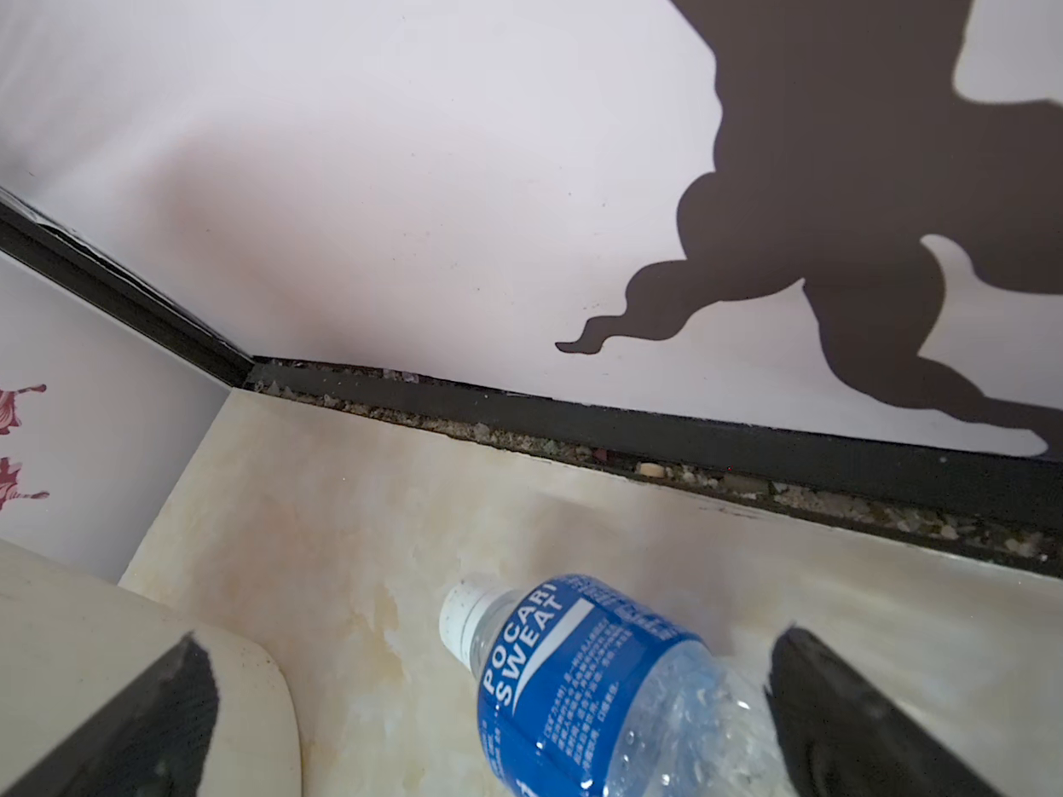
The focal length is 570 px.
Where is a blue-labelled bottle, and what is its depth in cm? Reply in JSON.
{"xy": [629, 744], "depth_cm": 14.5}
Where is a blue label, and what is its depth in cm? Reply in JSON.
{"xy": [578, 649], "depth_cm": 16.1}
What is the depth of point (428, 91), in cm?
19.1
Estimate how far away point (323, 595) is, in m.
0.334
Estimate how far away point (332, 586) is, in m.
0.333
